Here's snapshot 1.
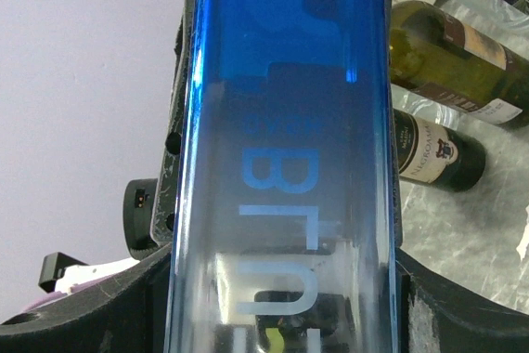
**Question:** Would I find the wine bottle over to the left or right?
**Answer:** Right

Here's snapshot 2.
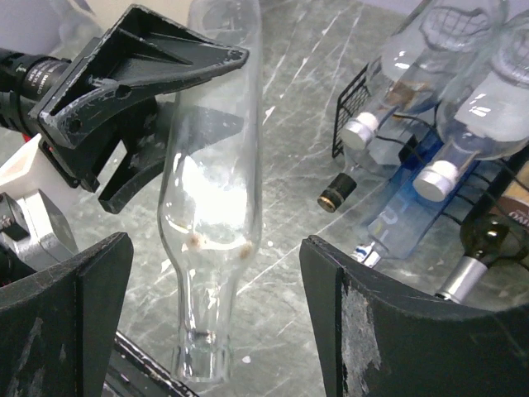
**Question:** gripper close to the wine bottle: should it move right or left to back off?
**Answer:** Left

